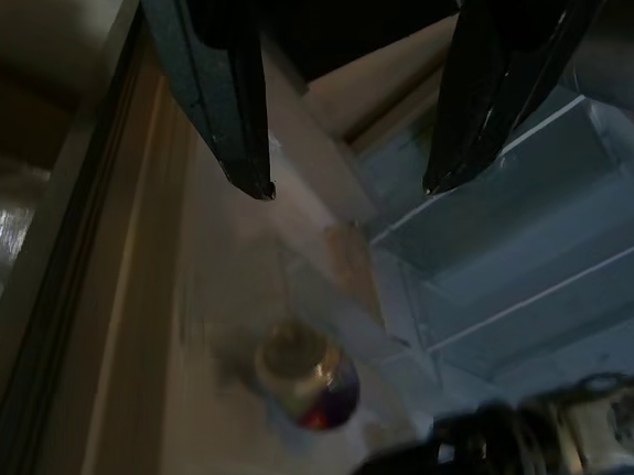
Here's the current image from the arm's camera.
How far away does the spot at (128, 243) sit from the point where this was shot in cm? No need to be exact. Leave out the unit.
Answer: 29
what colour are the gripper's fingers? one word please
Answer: black
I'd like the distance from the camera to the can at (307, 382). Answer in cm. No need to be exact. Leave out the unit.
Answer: 29
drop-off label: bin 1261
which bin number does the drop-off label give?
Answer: the label says bin 1261.
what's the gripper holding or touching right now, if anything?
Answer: it isn't holding anything, there's just empty space between its fingers.
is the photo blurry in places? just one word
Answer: yes
